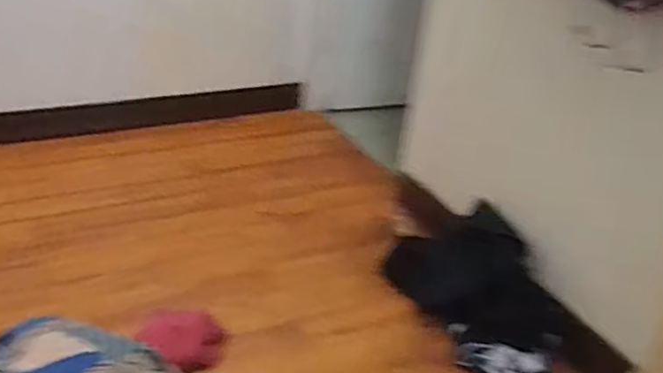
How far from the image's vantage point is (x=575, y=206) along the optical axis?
1.116 metres

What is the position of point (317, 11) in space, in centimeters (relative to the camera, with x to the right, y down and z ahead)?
(-4.5, -55.2, 194.0)

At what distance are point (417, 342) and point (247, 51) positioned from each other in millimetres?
1067

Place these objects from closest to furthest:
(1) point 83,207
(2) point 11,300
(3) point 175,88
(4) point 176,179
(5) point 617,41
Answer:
1. (5) point 617,41
2. (2) point 11,300
3. (1) point 83,207
4. (4) point 176,179
5. (3) point 175,88

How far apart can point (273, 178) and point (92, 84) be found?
0.574 metres

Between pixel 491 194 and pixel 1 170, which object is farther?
pixel 1 170

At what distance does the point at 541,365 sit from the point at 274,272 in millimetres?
561

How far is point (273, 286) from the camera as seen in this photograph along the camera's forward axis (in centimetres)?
133.1

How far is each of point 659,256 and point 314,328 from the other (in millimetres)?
618

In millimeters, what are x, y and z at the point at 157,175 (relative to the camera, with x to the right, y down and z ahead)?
(-443, -28, 1550)

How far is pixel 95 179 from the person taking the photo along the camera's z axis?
1.486 meters

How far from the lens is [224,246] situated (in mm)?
1397

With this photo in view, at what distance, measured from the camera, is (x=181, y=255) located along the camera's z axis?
1.345 meters

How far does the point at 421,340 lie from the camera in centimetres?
123.7

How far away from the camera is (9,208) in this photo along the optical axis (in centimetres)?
137.9

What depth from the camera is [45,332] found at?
0.957 meters

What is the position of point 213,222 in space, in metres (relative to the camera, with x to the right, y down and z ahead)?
(-0.281, 0.085, 1.454)

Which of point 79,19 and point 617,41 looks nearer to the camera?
point 617,41

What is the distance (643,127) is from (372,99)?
124.0 cm

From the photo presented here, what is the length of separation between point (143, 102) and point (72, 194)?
42.9 cm

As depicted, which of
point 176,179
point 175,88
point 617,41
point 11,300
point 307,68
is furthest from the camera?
point 307,68

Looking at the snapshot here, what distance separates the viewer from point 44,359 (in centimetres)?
92.7
